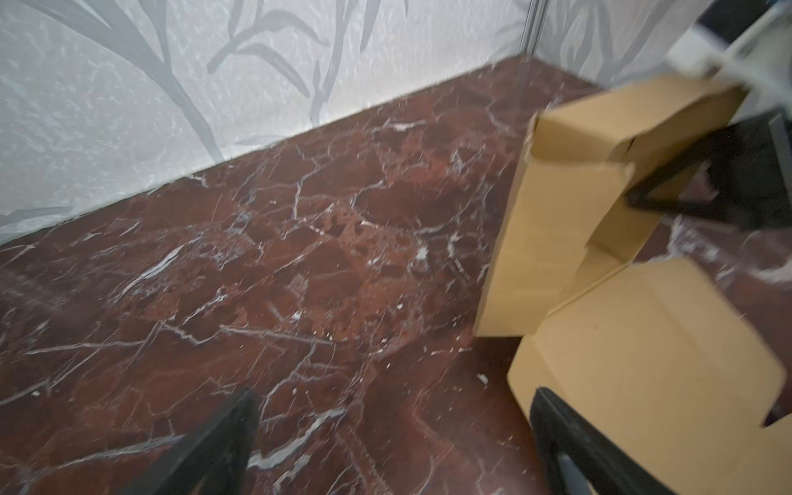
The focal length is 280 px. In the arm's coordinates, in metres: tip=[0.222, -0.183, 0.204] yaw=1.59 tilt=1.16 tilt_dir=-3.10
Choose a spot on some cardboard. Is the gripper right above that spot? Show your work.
Cardboard: pixel (573, 234)
Going straight down, the gripper lands at: (404, 457)
Gap right in the image ≈ 0.106 m
Gap up in the image ≈ 0.088 m
Image right, in the arm's axes = (cos(yaw), sin(yaw)) = (cos(1.59), sin(1.59)) = (-0.019, 1.000)
Image up, in the arm's axes = (-sin(yaw), cos(yaw)) = (-1.000, -0.019)
Move = gap right · image right + gap up · image up = 0.106 · (-0.019, 1.000) + 0.088 · (-1.000, -0.019) = (-0.090, 0.104) m
Goal = tip + move = (0.222, -0.183) + (-0.090, 0.104) = (0.132, -0.079) m
Distance to move = √((-0.090)² + 0.104²) = 0.138 m
Lined up (within 0.02 m)? 0.138 ≥ 0.02, so no
